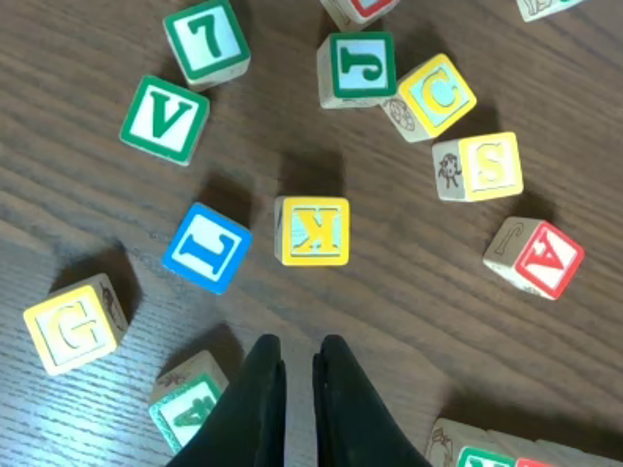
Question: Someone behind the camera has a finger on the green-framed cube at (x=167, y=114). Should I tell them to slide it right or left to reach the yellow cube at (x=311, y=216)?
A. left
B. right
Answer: B

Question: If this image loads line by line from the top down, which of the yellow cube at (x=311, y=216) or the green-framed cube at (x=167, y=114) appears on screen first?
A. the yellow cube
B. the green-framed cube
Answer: B

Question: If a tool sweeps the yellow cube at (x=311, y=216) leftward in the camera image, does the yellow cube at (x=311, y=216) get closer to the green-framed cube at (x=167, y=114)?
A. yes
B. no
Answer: A

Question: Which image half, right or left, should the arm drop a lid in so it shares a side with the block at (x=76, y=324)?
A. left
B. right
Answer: A

